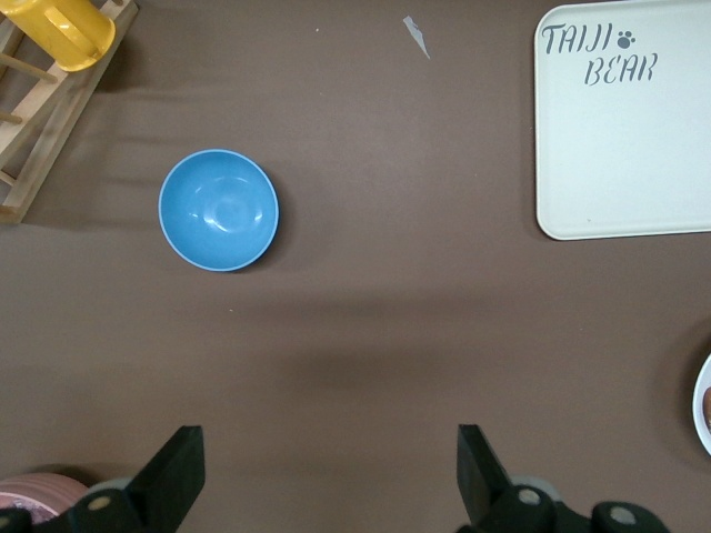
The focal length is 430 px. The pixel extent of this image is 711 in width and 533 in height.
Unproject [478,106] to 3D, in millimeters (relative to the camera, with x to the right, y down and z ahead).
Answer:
(140, -194, 504)

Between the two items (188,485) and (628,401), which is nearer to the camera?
(188,485)

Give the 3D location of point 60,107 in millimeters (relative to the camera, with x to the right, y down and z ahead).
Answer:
(-348, -191, 497)

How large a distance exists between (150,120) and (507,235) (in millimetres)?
453

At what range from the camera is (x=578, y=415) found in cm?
55.0

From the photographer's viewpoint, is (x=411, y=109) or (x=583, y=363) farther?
(x=583, y=363)

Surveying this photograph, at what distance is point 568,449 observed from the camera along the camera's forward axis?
0.556 m

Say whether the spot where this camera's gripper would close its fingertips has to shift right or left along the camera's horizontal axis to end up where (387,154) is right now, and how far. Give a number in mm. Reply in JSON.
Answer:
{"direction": "right", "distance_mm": 44}

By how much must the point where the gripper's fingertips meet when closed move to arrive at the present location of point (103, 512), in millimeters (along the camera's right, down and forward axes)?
(-49, -6, -65)

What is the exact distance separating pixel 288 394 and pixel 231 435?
9.6cm

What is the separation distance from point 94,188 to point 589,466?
2.372 ft

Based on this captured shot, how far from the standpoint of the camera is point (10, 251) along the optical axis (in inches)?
21.20

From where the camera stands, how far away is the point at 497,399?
1.801ft

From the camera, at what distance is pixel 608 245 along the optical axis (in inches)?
20.54

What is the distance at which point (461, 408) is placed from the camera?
0.551 meters

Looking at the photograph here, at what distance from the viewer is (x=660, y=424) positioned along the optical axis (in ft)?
1.802

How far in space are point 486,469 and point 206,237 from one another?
462mm

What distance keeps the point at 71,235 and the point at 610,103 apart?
673 mm

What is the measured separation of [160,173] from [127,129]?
0.065 meters

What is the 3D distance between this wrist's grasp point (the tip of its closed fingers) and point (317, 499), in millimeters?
476

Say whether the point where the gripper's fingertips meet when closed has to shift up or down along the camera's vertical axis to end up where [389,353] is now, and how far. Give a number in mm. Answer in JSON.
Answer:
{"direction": "down", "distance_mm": 42}

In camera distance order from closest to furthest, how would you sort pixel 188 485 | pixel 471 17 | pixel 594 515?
pixel 594 515 < pixel 188 485 < pixel 471 17

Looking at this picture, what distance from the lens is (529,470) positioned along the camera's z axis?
560mm

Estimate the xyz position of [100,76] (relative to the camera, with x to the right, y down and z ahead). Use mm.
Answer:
(-304, -230, 502)

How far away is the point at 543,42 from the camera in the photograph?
49.2 centimetres

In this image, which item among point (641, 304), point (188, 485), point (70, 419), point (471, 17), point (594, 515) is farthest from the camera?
point (70, 419)
